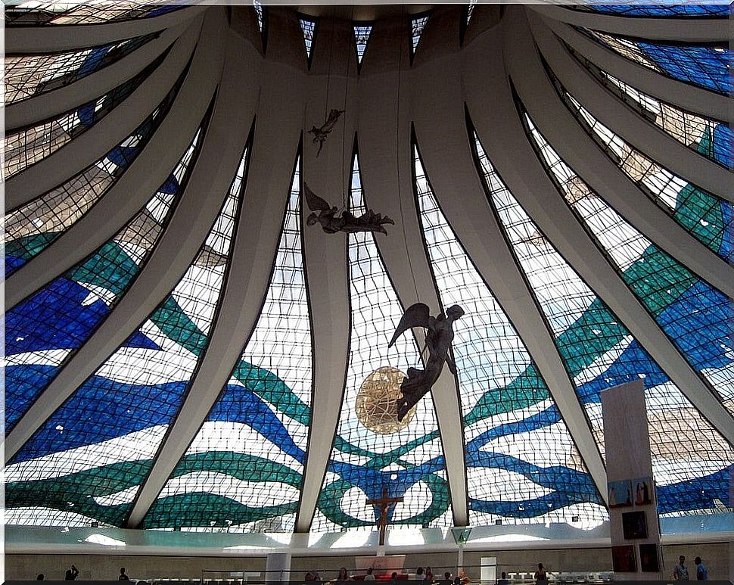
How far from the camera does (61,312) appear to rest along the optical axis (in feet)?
86.5

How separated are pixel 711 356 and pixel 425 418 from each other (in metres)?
12.6

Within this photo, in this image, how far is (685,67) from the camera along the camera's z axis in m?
19.2

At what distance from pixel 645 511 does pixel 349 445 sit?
19.2m

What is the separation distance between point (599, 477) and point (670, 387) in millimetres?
6232

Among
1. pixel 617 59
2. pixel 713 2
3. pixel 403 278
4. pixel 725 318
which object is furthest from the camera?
pixel 403 278

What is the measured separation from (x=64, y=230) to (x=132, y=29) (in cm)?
884

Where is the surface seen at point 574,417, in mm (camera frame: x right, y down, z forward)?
(8830, 5308, 31438)

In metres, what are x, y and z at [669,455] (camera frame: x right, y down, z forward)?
(12.54, 6.75, 30.69)

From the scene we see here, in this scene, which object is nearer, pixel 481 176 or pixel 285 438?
pixel 481 176

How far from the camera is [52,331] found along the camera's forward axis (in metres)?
26.7

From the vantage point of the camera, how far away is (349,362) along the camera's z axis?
3303 cm

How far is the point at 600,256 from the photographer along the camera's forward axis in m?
27.0

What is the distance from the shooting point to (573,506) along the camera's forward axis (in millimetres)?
34625

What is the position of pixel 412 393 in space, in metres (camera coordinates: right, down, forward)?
(1.34, 3.00, 22.06)

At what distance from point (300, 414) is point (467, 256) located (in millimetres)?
10908

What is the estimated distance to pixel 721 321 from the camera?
83.3 feet

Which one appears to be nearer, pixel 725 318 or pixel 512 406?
pixel 725 318

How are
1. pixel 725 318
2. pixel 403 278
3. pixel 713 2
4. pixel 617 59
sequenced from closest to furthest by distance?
pixel 713 2 → pixel 617 59 → pixel 725 318 → pixel 403 278

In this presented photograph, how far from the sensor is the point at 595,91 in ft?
76.4

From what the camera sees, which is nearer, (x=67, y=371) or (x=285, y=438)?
(x=67, y=371)

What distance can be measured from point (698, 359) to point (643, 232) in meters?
5.41

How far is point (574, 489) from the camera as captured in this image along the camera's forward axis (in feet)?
112
